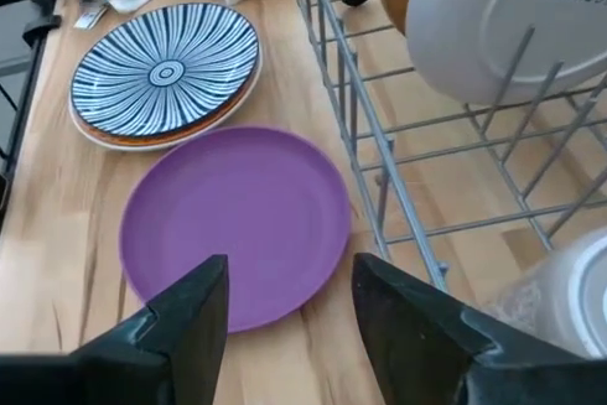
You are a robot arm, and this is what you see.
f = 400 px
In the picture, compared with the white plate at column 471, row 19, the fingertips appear lower.
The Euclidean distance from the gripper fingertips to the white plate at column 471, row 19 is 8.2 inches.
